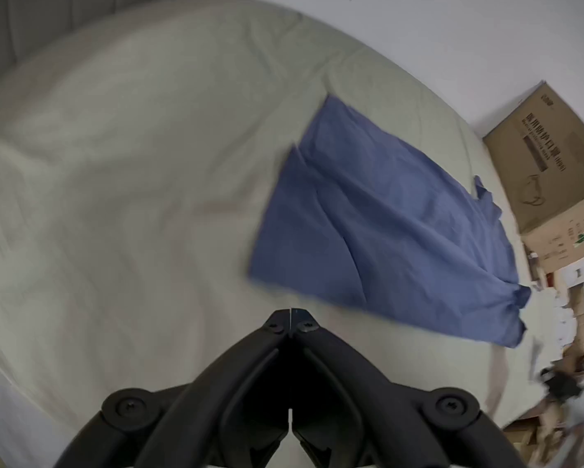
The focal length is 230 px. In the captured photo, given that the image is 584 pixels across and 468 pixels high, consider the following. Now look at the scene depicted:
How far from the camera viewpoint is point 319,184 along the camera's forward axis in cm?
27.6

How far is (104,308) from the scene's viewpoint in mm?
142

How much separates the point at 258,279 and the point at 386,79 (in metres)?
0.711

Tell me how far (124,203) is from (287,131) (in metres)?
0.220

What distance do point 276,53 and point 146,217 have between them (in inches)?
17.26

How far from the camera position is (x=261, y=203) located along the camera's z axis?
0.775 ft

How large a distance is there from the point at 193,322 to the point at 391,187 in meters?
0.315

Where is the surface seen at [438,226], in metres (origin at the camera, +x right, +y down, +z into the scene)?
(0.246, -0.009, 0.346)

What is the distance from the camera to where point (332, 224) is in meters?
0.259

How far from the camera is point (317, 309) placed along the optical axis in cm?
21.3

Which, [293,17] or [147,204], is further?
[293,17]

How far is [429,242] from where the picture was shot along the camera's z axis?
0.319 metres

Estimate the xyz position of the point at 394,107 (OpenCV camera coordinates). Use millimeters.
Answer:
(256, -308, 487)

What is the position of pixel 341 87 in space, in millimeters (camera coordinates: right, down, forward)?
(106, -307, 424)

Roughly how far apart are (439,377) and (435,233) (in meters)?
0.217

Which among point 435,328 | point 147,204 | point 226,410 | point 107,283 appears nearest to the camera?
point 226,410

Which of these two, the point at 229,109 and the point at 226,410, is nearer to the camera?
the point at 226,410

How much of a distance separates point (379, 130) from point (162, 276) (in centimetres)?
42.3

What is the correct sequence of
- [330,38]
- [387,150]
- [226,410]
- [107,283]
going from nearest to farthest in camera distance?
[226,410], [107,283], [387,150], [330,38]

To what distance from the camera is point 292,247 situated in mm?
228

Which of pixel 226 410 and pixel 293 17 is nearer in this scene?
pixel 226 410

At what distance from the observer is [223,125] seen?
262 millimetres

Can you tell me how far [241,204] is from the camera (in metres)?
0.228
